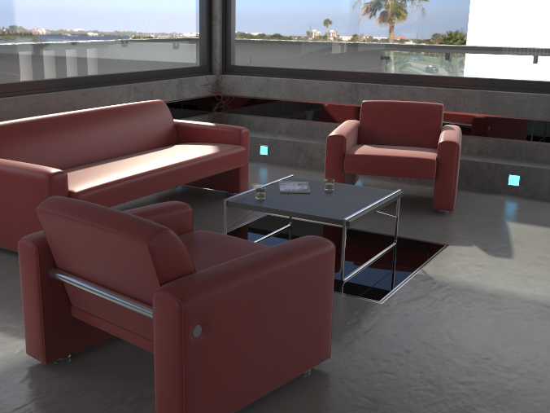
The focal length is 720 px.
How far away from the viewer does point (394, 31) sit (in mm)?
8159

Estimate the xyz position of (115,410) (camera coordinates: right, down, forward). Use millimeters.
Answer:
(-707, 907, 3158)

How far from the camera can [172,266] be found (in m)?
2.89

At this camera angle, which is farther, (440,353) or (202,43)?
(202,43)

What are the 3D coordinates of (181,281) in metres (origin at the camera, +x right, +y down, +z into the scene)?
(-0.37, 0.30, 2.85)

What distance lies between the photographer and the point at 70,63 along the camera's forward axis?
717cm

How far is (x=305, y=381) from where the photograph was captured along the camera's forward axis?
3476mm

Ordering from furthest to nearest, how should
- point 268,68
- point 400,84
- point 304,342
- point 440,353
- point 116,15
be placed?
point 268,68 → point 400,84 → point 116,15 → point 440,353 → point 304,342

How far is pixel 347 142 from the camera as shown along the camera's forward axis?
6.68m

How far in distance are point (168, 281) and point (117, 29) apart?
17.8 ft

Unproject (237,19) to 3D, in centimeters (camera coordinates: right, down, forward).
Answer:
(-47, -235, 910)

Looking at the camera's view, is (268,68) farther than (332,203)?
Yes

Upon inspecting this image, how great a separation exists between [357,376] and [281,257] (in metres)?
0.79

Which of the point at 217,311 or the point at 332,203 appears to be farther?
the point at 332,203

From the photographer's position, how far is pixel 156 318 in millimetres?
2821

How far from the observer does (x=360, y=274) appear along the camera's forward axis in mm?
4976

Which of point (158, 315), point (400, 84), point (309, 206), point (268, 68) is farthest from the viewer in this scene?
point (268, 68)

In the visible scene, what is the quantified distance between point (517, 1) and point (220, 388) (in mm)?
5955

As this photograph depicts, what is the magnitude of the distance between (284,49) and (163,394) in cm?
659

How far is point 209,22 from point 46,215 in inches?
248

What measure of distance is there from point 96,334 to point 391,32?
18.5ft

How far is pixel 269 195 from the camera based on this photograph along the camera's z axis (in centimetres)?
534

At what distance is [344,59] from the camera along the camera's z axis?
8520 mm
